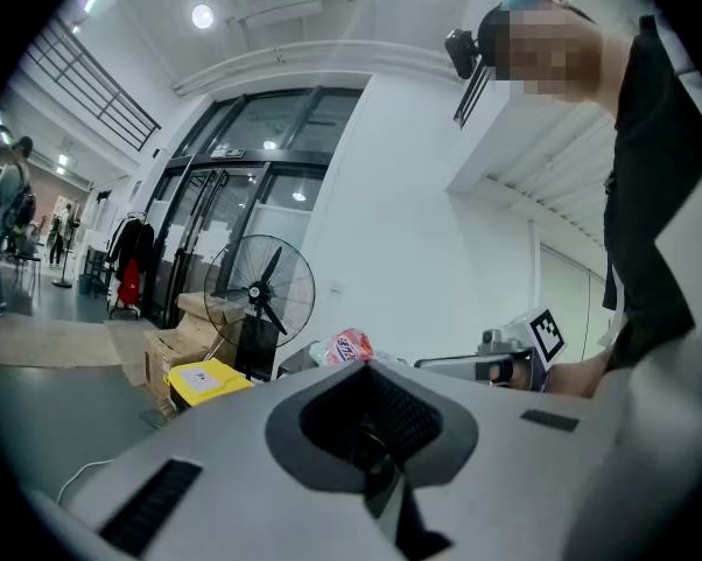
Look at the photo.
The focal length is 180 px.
Can you estimate how far the surface at (x=516, y=197) is from the surface at (x=453, y=208)? Round it.
0.8m

Nearer to camera: the surface at (x=252, y=141), or the surface at (x=500, y=244)?
the surface at (x=500, y=244)

which of the surface at (x=453, y=208) and the surface at (x=306, y=288) does the camera see from farther away
the surface at (x=453, y=208)

What distance is there between the surface at (x=475, y=170) and the surface at (x=252, y=141)? Round it.
3.1m

what depth is the surface at (x=516, y=197) at
Round it.
1.3m

